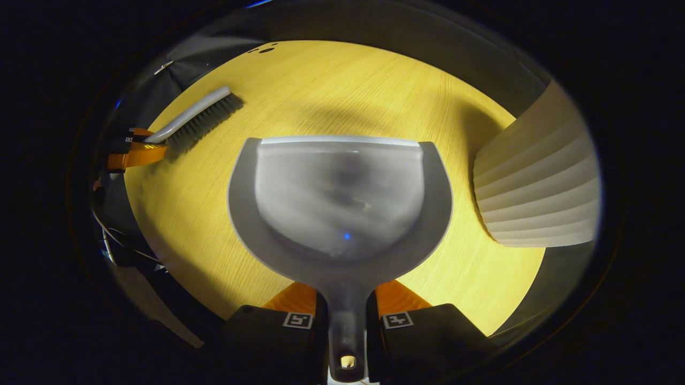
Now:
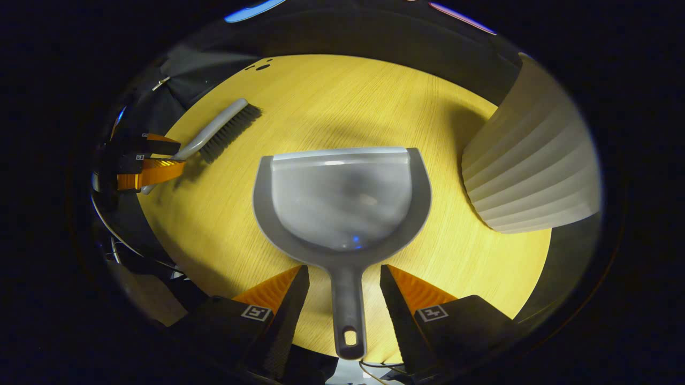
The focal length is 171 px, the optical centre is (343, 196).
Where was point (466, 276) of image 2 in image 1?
[463, 288]
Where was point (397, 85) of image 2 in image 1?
[410, 77]
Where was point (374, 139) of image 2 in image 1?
[382, 129]
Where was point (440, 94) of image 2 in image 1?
[454, 92]
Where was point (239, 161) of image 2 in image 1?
[226, 145]
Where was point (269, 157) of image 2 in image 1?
[257, 140]
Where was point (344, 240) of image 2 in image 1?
[339, 242]
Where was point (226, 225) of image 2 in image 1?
[206, 218]
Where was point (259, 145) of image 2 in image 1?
[250, 127]
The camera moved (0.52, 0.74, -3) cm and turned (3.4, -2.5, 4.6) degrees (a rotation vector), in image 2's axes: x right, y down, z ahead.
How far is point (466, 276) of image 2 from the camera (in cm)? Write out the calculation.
In image 1: (463, 288)
Lens distortion: too large to triangulate
Depth ~ 16.4 cm
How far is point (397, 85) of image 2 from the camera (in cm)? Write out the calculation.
In image 1: (410, 77)
Lens distortion: too large to triangulate
Depth ~ 28.8 cm
